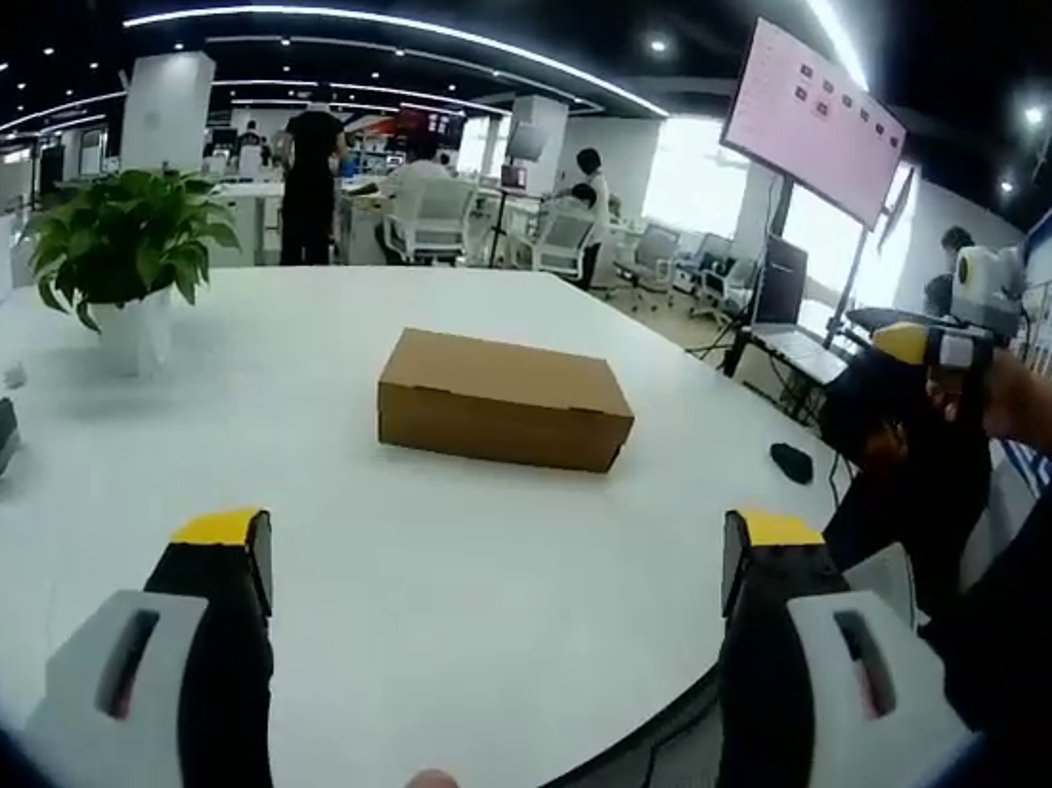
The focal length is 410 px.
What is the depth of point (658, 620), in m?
0.28
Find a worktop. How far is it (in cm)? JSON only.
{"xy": [429, 599], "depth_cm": 28.8}
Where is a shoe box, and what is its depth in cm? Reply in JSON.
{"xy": [505, 400], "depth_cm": 43.3}
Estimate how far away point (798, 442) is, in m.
0.60
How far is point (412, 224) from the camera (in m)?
2.44
